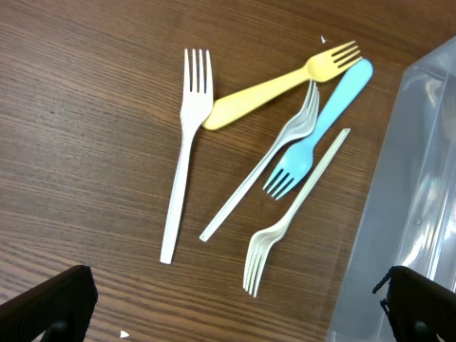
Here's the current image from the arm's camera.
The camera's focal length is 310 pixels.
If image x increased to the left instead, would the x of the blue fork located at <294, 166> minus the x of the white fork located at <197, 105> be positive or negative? negative
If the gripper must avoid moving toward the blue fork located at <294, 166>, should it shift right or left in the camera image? left
